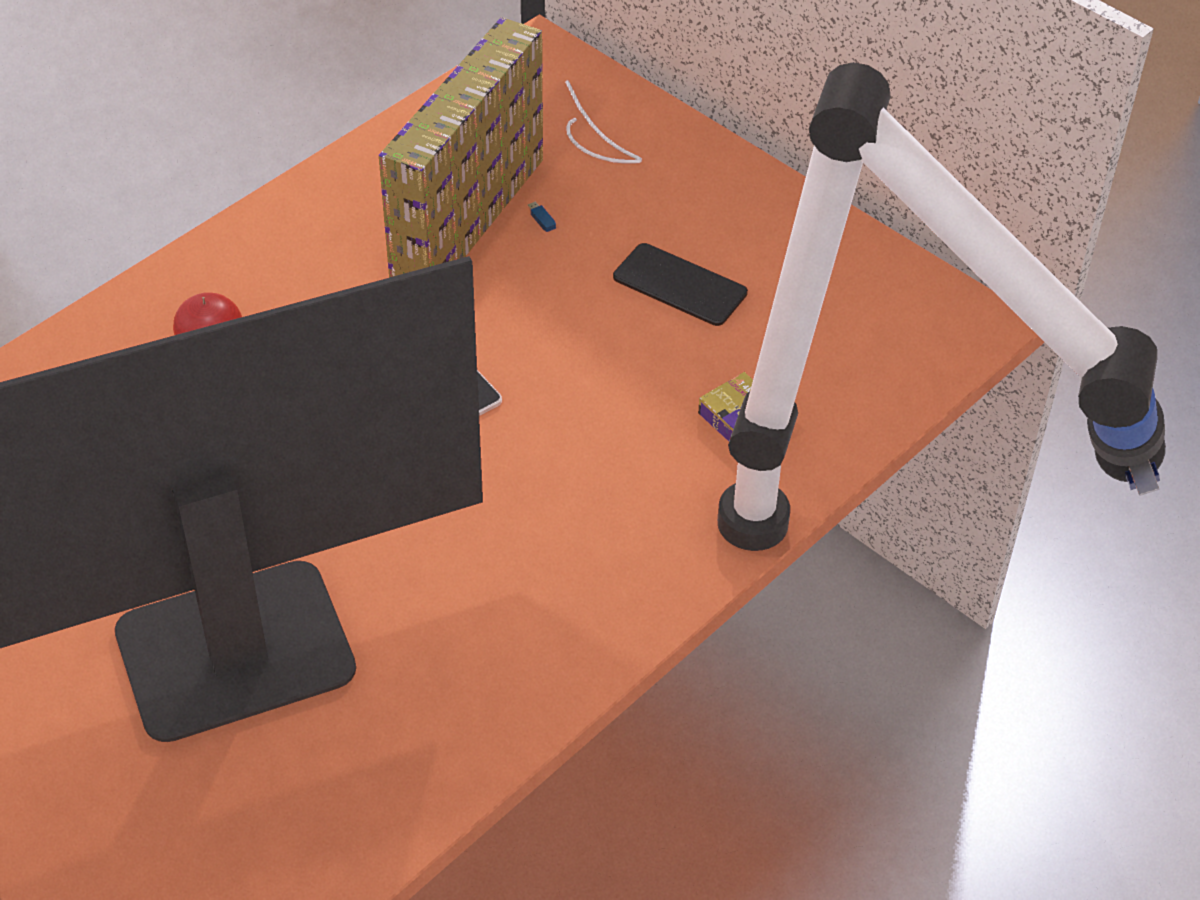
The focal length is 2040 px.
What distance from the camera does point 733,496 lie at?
220.5 cm

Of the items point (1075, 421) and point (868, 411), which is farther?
point (1075, 421)

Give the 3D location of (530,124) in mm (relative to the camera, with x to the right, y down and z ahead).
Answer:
(-86, -403, 2532)

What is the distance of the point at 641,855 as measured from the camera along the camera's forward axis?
2.66m

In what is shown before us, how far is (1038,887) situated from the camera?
2640mm

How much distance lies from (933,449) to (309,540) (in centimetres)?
105.4

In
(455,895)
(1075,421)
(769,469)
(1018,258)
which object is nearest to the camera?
(1018,258)

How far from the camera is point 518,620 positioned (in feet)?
7.00

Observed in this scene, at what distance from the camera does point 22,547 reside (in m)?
1.86

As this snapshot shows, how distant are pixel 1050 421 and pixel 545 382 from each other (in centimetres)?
111.6

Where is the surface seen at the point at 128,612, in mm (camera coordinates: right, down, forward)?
(-489, 169, 2122)

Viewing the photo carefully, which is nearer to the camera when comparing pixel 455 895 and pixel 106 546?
pixel 106 546

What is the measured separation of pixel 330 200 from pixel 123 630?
0.69 m

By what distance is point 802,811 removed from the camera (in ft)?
8.89

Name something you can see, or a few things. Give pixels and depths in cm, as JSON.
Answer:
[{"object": "phone", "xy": [680, 284], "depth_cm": 245.7}]

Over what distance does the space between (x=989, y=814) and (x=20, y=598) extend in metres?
1.37

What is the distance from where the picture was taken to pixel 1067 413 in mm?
3185

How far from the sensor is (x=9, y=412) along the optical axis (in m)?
1.74
